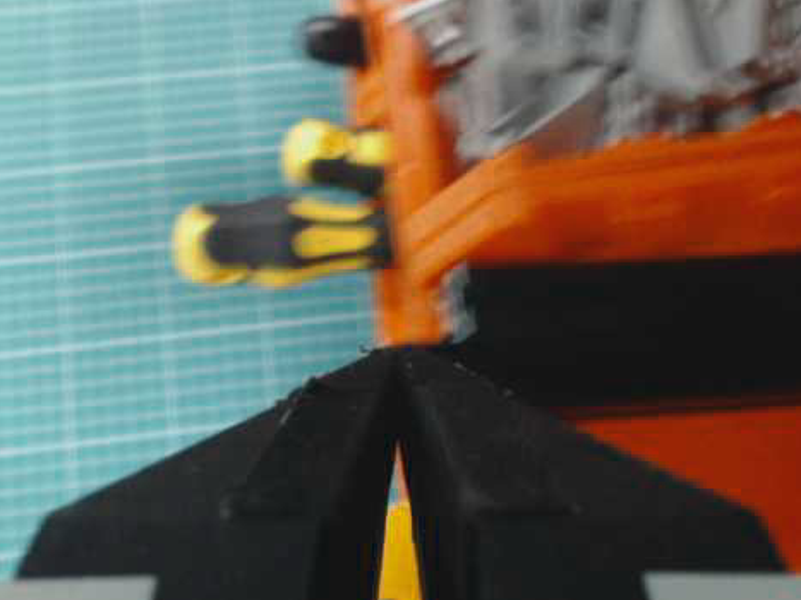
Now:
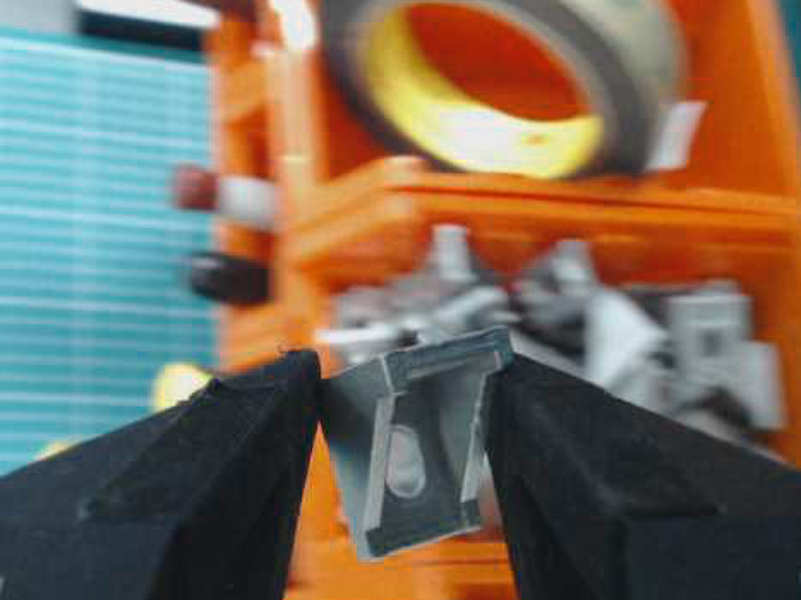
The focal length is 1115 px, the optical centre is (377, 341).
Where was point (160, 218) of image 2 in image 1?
hidden
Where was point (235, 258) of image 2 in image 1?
[346, 17]
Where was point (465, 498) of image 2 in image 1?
moved
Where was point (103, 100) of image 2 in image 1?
out of view
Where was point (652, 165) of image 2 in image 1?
out of view
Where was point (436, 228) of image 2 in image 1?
out of view
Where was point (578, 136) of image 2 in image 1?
out of view
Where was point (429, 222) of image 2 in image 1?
out of view
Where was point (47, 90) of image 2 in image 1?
out of view
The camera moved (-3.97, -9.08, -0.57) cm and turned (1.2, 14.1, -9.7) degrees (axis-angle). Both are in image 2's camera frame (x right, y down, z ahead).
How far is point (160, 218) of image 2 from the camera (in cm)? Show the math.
Same point in image 1: hidden, so can't triangulate
Estimated depth ≈ 58.1 cm
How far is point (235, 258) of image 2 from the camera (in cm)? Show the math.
Same point in image 1: (346, 17)
Lens distortion: small
With the camera's turn undone = (346, 17) rotated by (-1.2, -14.1, 9.7) degrees = (122, 8)
Shift in y = 8 - 258 = -250 px
Pixels from centre = 8 - 341 = -333 px
Depth = (focal length · move down - pixels from centre · move ahead) / shift = (1115 · (-9.08) - (-333) · (-0.57)) / (-250) = (-10124.2 - 189.81) / (-250) = -10314.01 / (-250) = 41.3 cm
